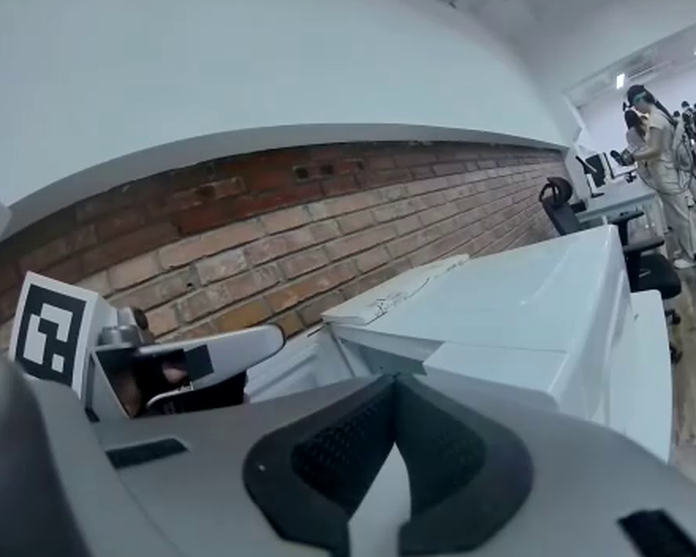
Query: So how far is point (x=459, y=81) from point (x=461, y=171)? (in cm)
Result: 47cm.
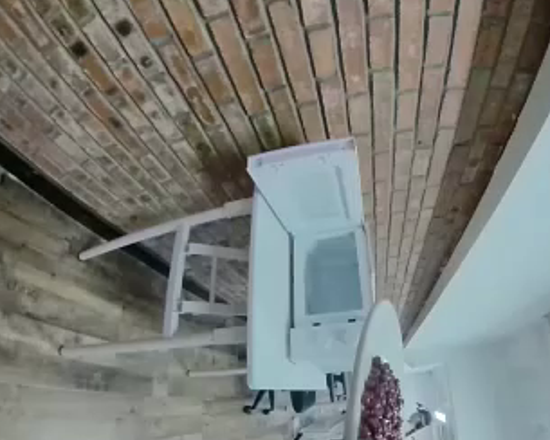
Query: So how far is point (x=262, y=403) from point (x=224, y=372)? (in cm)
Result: 82cm.
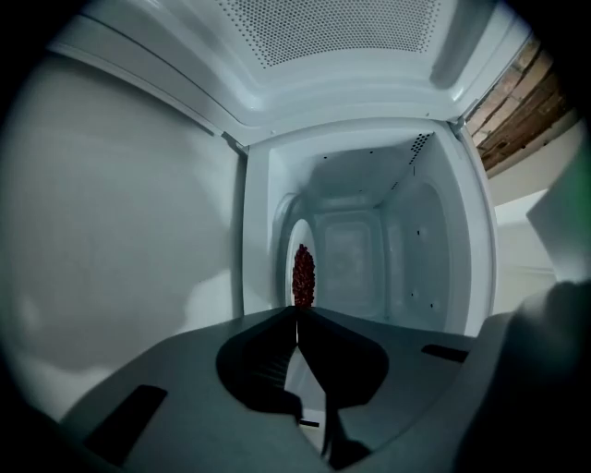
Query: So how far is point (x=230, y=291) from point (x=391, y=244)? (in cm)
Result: 32cm.
